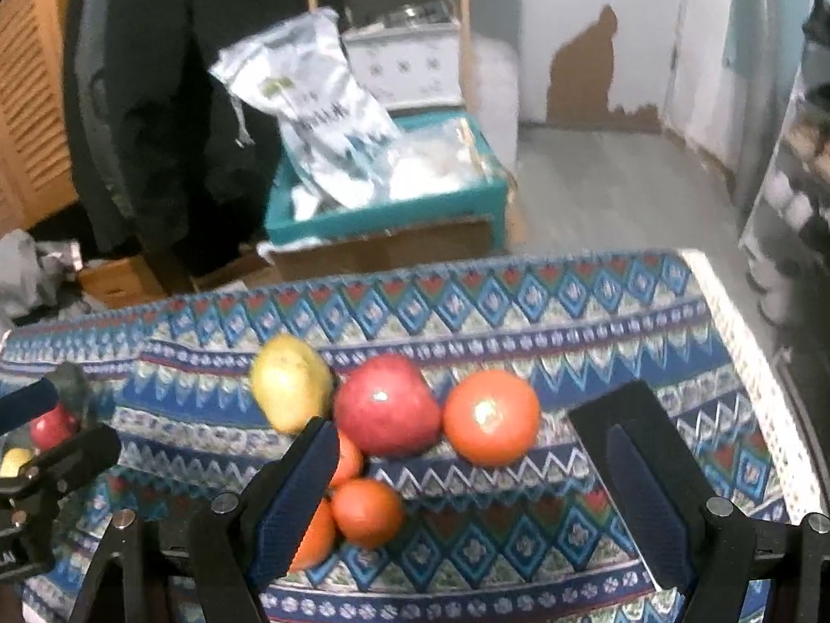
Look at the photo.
If the camera turned away from the yellow fruit @ [289, 379] by mistake, from which edge of the view would the yellow fruit @ [289, 379] leave, left or right?
Left
If the frame were rotated by two half-turns, where would the small orange @ [490, 413] sit relative to the yellow fruit @ [289, 379], left or right?
Right
